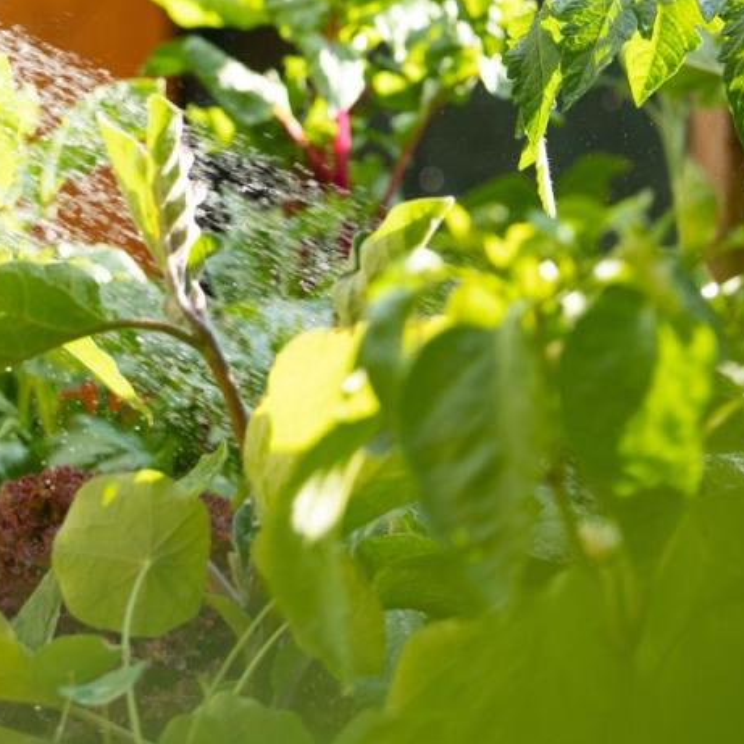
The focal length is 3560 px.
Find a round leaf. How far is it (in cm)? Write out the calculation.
Pixel: (133, 554)
Edges: (121, 628), (144, 470)
Apparent size = √((144 - 121)² + (628 - 470)²) = 160 px
Real size ≈ 5.3 cm
Distance = focal length · real size / apparent size = 3560 · 5.3 / 160 = 117.9 cm
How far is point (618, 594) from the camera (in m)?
1.02
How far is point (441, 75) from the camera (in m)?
1.57
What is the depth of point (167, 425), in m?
1.36
